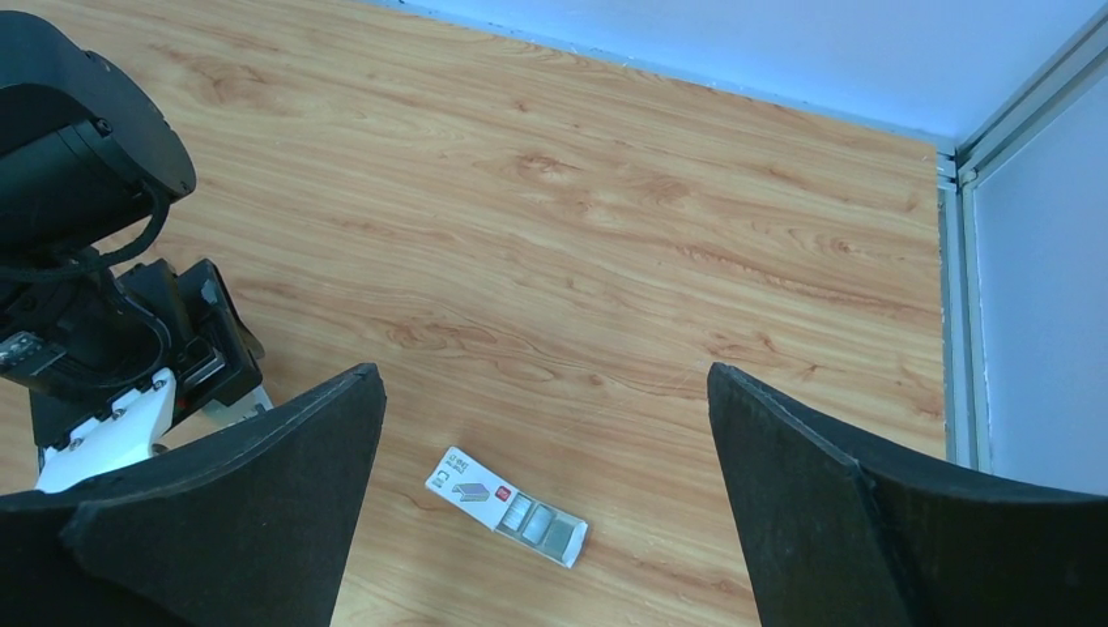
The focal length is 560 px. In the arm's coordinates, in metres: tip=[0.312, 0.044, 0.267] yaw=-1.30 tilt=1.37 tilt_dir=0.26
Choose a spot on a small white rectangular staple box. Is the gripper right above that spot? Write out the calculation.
Small white rectangular staple box: at (503, 504)
Going straight down, the gripper lands at: (515, 514)
Gap right in the picture ≈ -0.007 m
Gap up in the picture ≈ 0.005 m
Picture right, in the arm's axes = (cos(yaw), sin(yaw)) = (cos(-1.30), sin(-1.30)) = (0.267, -0.964)
Picture up, in the arm's axes = (-sin(yaw), cos(yaw)) = (0.964, 0.267)
Move = gap right · picture right + gap up · picture up = -0.007 · (0.267, -0.964) + 0.005 · (0.964, 0.267) = (0.003, 0.008) m
New position = tip + move = (0.312, 0.044) + (0.003, 0.008) = (0.315, 0.052) m
Distance to move = √(0.003² + 0.008²) = 0.009 m
Lined up (within 0.02 m)? 0.009 < 0.02, so yes
